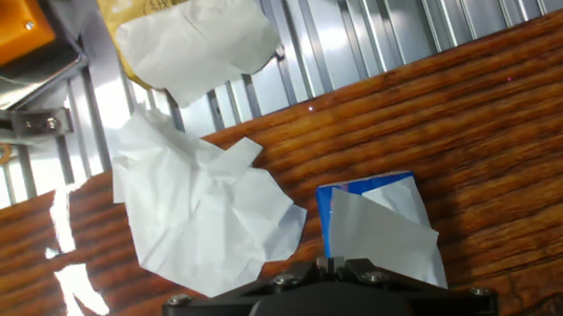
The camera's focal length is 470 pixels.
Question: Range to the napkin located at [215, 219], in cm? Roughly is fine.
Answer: Approx. 44 cm

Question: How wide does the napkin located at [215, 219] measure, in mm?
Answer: Approx. 136 mm

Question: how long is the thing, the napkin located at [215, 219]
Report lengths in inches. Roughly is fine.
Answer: Approx. 8 in

